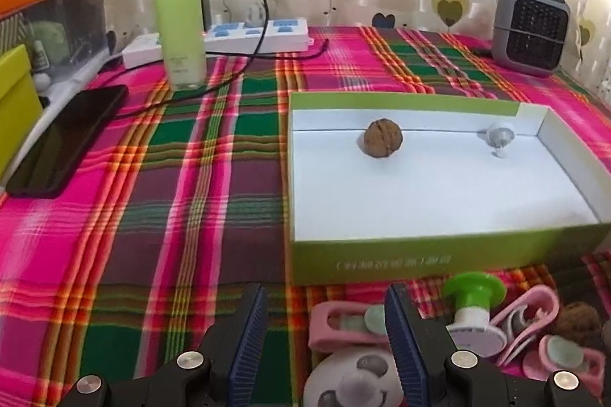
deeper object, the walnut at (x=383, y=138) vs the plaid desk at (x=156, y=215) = the walnut
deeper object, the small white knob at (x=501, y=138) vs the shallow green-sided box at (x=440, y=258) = the small white knob
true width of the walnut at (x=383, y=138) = 3.2 cm
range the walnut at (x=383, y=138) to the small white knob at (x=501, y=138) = 10.7 cm
